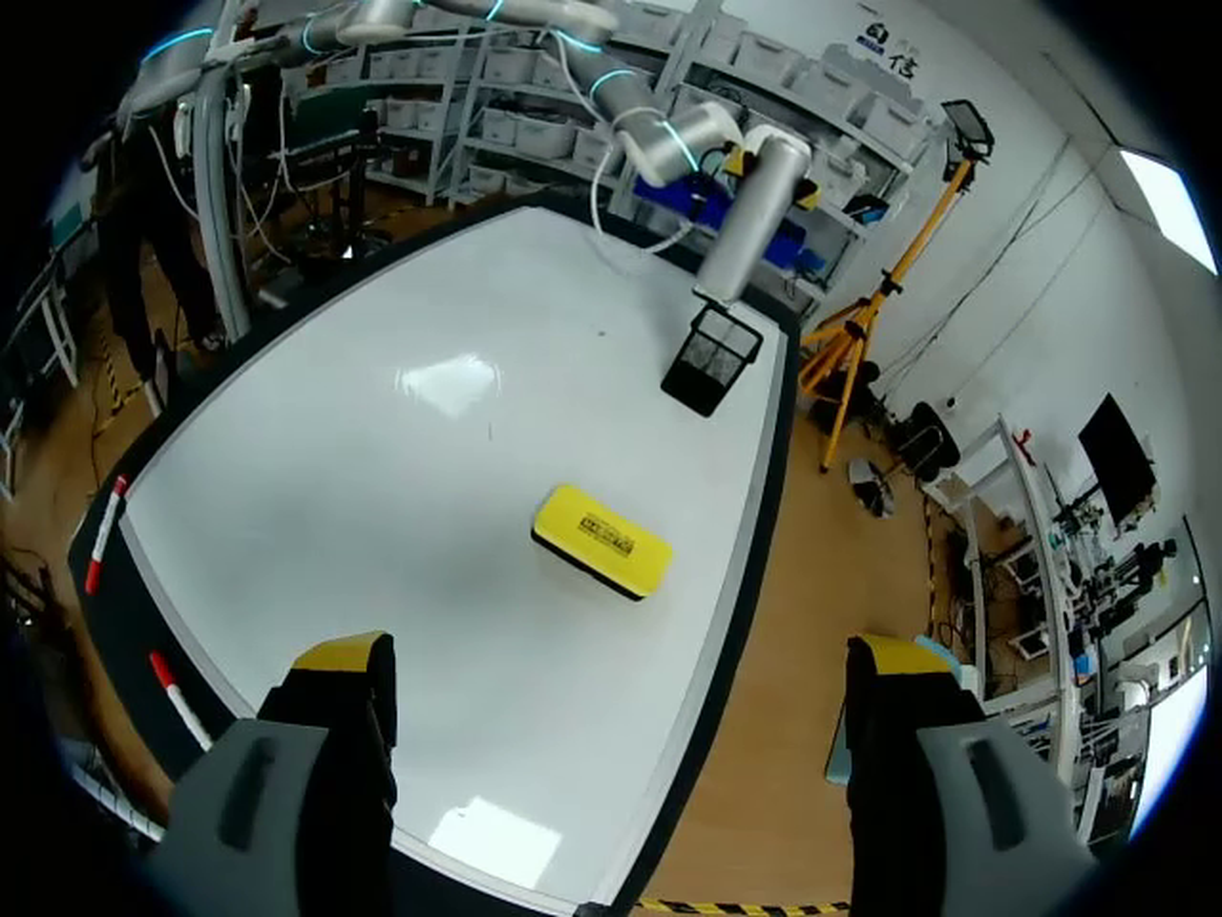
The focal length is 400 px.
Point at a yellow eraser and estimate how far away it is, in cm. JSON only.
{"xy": [575, 526], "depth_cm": 31.2}
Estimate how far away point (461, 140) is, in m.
1.794
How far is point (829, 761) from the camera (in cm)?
95.3
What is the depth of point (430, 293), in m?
0.454
